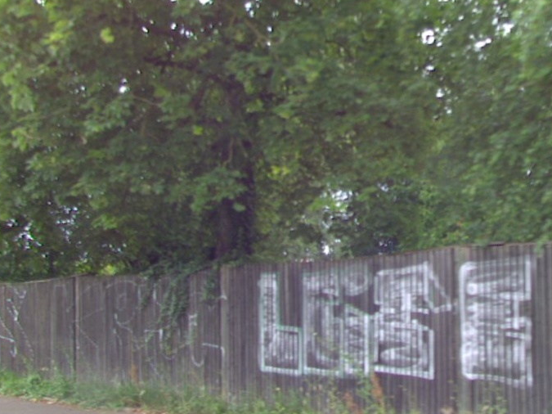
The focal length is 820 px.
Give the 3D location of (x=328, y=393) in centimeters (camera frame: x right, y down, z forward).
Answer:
(62, 214, 946)

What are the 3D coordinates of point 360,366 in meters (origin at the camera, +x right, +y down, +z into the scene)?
(0.92, 1.69, 8.74)

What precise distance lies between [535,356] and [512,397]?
48 cm

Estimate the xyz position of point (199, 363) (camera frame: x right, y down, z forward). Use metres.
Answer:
(-1.06, 2.15, 11.51)

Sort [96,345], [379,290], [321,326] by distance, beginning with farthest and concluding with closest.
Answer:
[96,345] > [321,326] > [379,290]

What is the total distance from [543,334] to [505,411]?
0.85 m

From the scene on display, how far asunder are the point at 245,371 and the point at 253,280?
1196mm

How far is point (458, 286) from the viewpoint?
27.4 feet

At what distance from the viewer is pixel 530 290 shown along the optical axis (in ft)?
25.3

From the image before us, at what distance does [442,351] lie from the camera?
8.47m

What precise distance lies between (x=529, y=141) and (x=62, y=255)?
12423 millimetres

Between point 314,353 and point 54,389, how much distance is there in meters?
5.25

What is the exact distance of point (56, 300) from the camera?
580 inches

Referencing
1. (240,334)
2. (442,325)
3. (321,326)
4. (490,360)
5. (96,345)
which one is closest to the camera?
(490,360)

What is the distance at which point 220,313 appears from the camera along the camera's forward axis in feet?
37.3

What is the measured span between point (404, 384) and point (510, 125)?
293 centimetres

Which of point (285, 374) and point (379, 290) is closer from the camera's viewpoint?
point (379, 290)

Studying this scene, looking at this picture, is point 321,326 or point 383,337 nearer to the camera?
point 383,337

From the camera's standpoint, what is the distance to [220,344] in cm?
1123

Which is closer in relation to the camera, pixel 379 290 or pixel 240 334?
pixel 379 290

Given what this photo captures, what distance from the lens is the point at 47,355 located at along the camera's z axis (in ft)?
48.8

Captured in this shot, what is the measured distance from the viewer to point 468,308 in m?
8.27

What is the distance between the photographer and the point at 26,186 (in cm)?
1044
